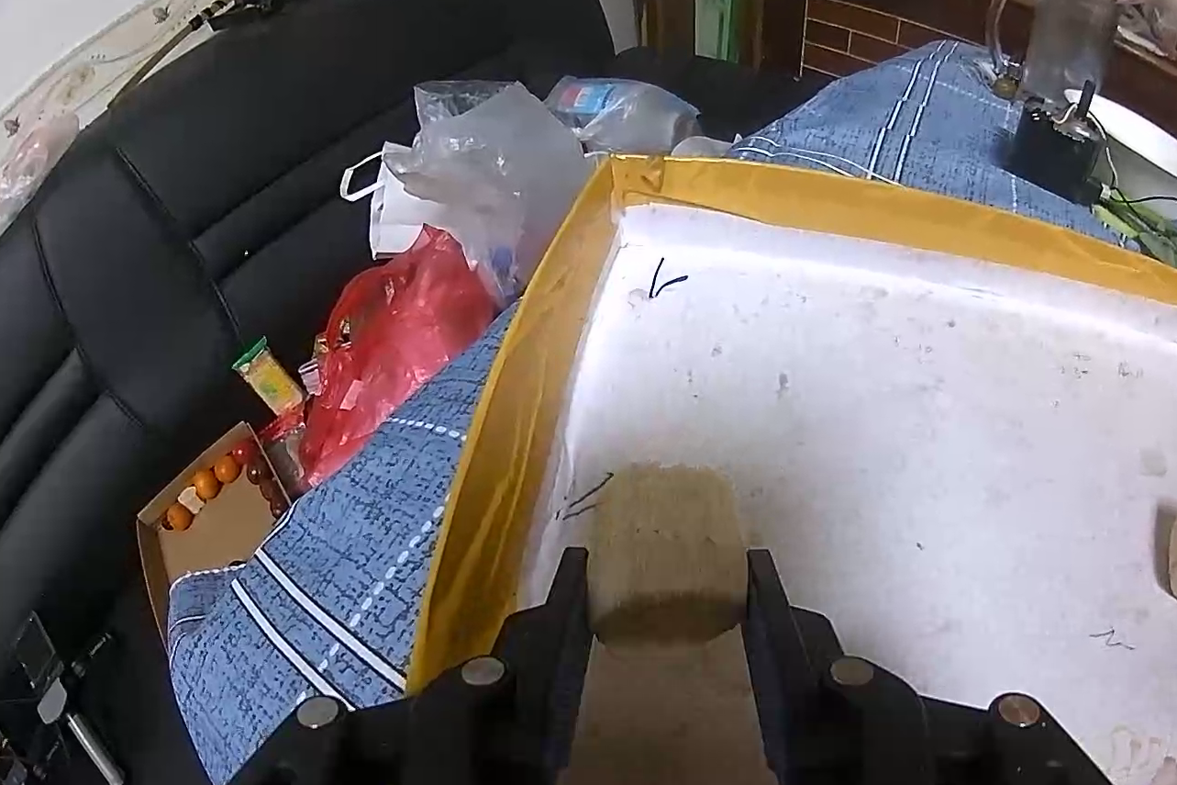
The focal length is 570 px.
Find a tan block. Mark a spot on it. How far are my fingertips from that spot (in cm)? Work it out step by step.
Where the fingertips would meet: at (665, 565), depth ~ 13.1 cm
Tan block: at (664, 553), depth ~ 10.4 cm
Ahead = object depth - fingertip depth = 10.4 - 13.1 = -2.7 cm
Right of the fingertips ~ 0.0 cm
Down from the fingertips ~ -1.0 cm
Distance = sqrt(ahead**2 + right**2 + down**2) = sqrt((-2.7)**2 + 0.0**2 + (-1.0)**2) = 2.9 cm
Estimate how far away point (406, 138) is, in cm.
69.1
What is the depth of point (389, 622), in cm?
12.9
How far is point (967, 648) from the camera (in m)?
0.13
